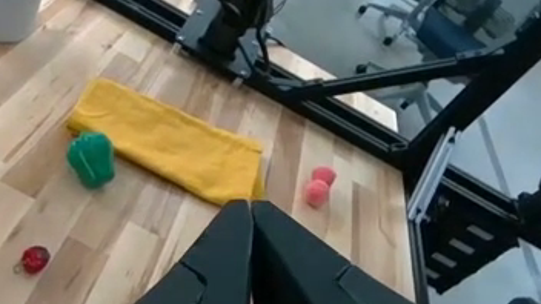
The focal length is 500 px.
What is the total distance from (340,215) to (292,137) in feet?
0.47

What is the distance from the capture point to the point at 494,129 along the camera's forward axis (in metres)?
3.40

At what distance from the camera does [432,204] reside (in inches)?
34.27

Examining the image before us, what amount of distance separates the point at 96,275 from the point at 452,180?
2.082 feet

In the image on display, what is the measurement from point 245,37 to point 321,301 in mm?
758

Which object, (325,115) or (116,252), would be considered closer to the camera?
(116,252)

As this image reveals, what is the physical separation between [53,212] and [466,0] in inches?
120.69

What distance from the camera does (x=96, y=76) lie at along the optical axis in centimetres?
61.7

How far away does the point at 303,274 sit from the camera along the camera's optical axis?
0.07 metres

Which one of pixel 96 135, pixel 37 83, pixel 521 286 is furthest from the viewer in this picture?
pixel 521 286

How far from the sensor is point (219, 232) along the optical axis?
8.7 centimetres

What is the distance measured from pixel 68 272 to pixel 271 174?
1.016ft

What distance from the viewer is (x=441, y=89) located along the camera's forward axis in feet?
10.72

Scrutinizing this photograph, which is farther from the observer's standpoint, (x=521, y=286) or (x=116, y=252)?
(x=521, y=286)

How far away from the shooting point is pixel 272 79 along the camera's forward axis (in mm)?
789

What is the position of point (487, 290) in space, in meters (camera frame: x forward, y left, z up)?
(2.313, -0.943, -0.609)

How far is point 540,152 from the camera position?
3.51m

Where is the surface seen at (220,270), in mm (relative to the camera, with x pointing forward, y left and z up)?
(71, 7, -17)

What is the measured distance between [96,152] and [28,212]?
0.280ft

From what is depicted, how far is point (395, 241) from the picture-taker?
0.70 m

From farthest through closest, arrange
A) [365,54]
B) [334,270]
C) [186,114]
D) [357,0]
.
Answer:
[357,0], [365,54], [186,114], [334,270]

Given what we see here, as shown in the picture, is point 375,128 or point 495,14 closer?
point 375,128

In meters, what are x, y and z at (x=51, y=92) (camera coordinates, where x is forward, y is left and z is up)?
(0.557, 0.257, 0.069)
